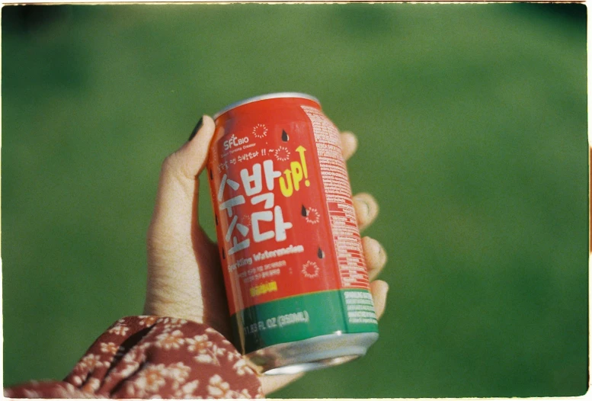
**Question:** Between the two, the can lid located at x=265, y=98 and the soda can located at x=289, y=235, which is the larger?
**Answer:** The soda can is physically larger.

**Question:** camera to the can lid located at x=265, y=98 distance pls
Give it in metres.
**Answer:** Around 0.474 m.

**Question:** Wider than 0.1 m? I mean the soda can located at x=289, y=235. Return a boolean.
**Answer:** False

